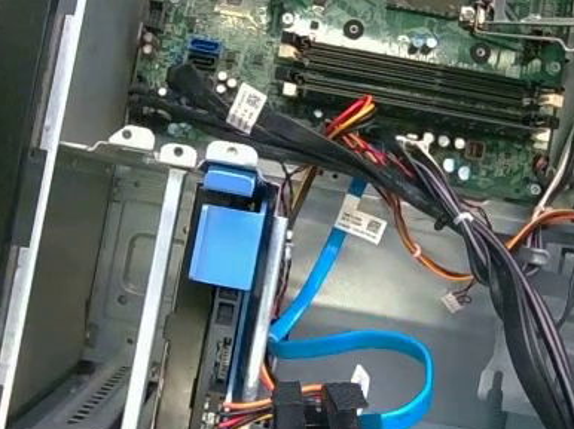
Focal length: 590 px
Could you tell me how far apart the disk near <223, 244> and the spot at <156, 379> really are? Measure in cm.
5.3 cm
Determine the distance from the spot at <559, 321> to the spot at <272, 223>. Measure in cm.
14.6 cm
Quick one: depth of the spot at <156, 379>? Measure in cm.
20.5 cm
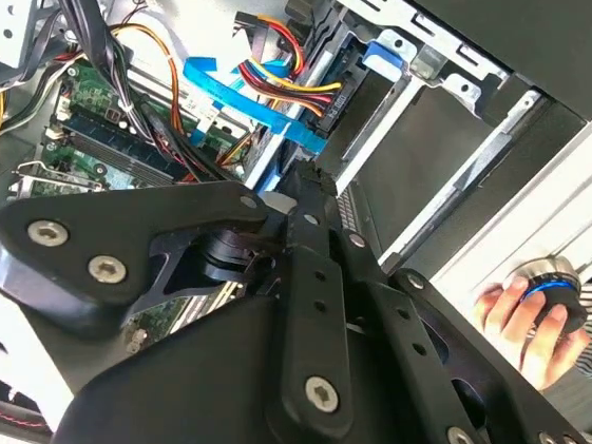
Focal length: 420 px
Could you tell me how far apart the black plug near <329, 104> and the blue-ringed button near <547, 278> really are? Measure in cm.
35.0 cm
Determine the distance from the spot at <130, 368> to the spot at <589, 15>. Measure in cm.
18.6 cm
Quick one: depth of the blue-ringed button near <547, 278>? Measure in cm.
42.2 cm
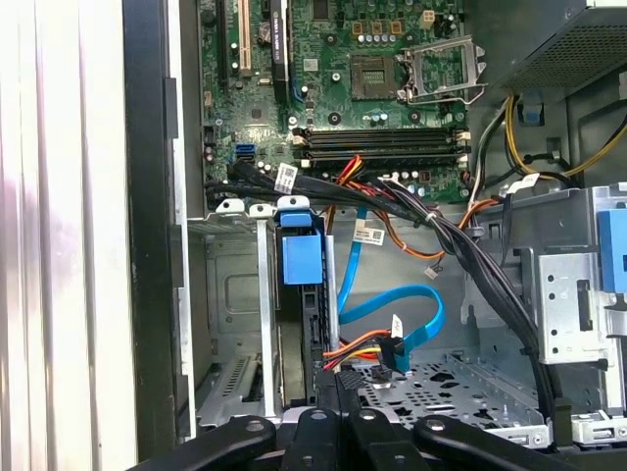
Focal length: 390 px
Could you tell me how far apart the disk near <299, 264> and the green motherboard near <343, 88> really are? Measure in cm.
21.6 cm
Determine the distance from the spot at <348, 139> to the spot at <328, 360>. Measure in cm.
20.9 cm
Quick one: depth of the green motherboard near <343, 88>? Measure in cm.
36.0 cm
